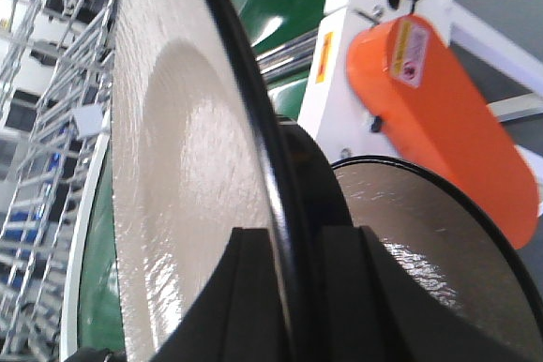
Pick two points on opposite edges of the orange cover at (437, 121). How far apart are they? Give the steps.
Real size ≈ 35.3 cm
Edges: (371, 28), (525, 244)
Apparent size = √((525 − 371)² + (244 − 28)²) = 265 px
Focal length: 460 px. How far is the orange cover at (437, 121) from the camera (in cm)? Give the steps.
Distance from the camera = focal length × real size / apparent size = 460 × 35.3 / 265 = 61.3 cm
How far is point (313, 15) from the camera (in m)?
0.754
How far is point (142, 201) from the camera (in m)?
0.251
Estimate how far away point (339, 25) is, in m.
0.622
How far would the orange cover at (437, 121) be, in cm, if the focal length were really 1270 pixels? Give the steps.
Distance from the camera = focal length × real size / apparent size = 1270 × 35.3 / 265 = 169.2 cm
